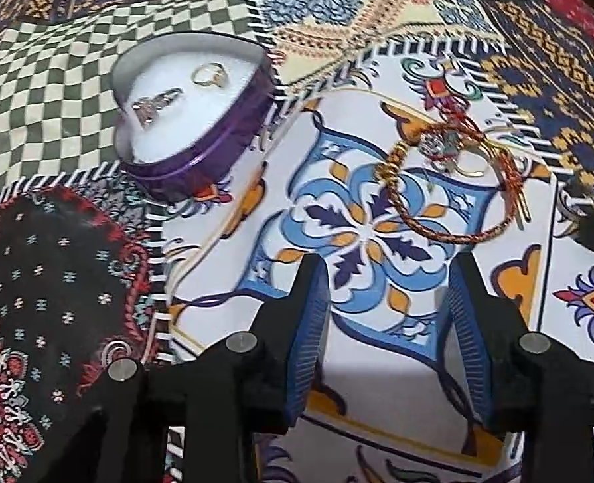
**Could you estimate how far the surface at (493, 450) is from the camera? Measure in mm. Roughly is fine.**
98 millimetres

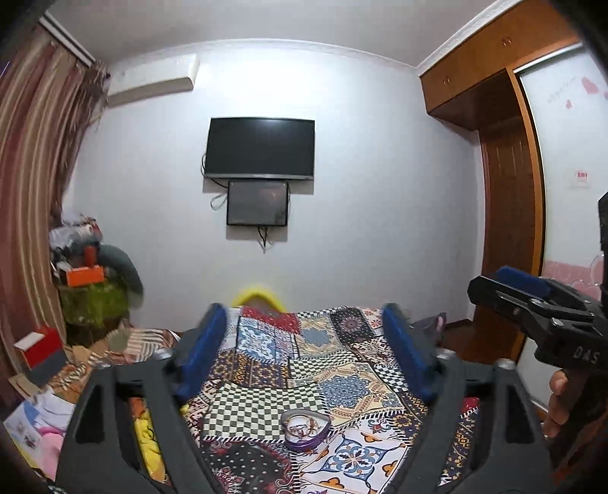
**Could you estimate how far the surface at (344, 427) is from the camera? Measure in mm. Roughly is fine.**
350 millimetres

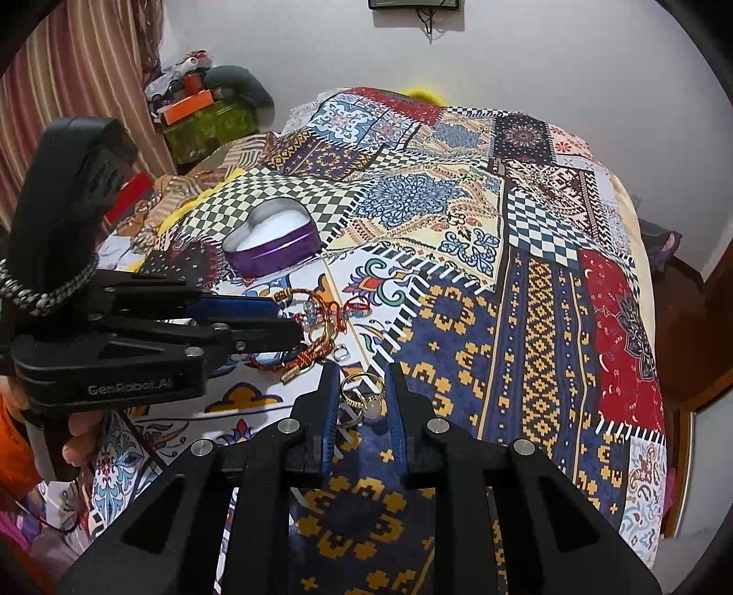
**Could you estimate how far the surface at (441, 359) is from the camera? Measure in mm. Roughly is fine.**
156 millimetres

